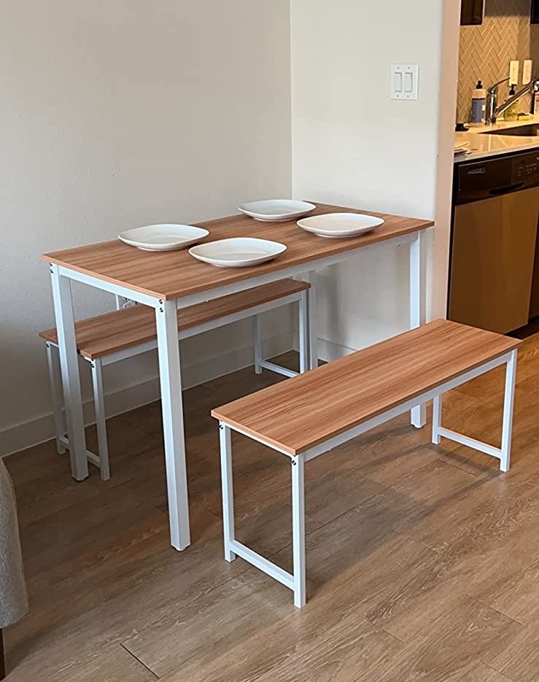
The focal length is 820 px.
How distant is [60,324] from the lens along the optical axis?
8.24 ft

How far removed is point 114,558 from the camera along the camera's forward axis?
2.31 metres

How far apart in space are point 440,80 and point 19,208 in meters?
1.48

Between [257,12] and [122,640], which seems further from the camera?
[257,12]

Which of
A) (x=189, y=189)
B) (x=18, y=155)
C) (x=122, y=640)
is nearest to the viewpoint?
(x=122, y=640)

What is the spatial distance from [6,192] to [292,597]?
156 cm

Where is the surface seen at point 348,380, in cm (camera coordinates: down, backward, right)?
(11, -234, 22)

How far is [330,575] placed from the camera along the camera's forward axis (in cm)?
220

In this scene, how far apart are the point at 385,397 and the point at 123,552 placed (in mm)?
858

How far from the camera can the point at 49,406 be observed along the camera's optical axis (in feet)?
9.76

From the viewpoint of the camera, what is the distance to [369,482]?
265 centimetres

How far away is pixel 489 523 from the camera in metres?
2.41

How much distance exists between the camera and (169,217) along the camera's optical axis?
314cm

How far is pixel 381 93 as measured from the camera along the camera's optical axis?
119 inches

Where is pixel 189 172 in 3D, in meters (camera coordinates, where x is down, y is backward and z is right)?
(-0.64, -3.15, -0.31)

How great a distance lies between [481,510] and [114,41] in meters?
1.95

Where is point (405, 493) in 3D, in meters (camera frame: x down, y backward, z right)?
(0.48, -2.58, 0.43)

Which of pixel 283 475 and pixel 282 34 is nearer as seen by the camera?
pixel 283 475

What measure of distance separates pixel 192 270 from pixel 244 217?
70 cm

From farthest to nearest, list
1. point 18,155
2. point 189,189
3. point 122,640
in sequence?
point 189,189, point 18,155, point 122,640

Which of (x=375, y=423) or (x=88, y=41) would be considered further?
(x=88, y=41)

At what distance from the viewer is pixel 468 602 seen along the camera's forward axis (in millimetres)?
2078

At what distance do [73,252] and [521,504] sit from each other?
5.13 feet
